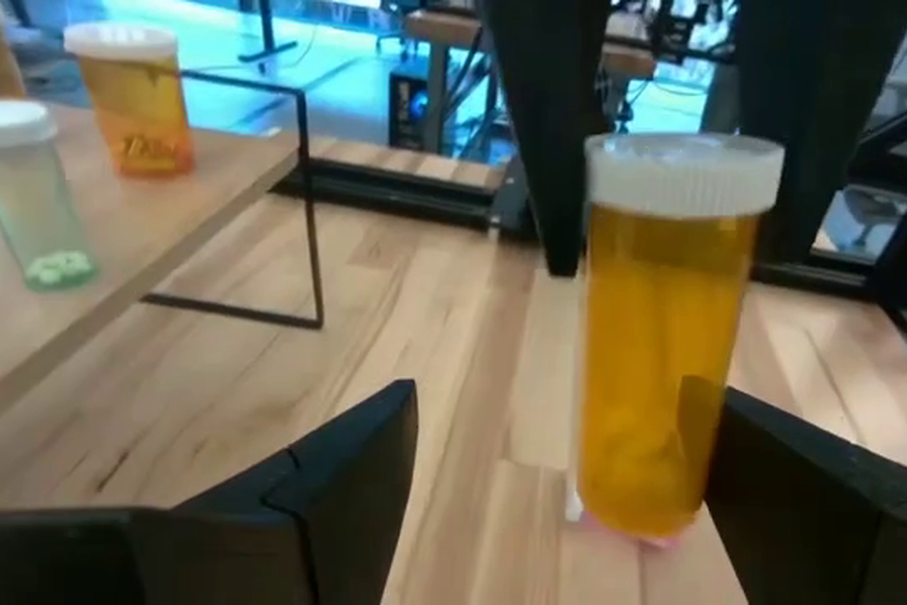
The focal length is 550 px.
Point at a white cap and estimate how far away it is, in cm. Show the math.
Position in the image: (701, 175)
Edge pixels: (588, 175), (780, 175)
Apparent size = 780 - 588 = 192 px
Physical size ~ 2.4 cm
Distance from the camera = focal length * physical size / apparent size = 550 * 2.4 / 192 = 6.9 cm
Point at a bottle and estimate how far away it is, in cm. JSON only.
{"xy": [7, 128], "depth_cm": 17.0}
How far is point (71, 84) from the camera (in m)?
2.87
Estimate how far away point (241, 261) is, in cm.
49.1
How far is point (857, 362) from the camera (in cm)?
48.6
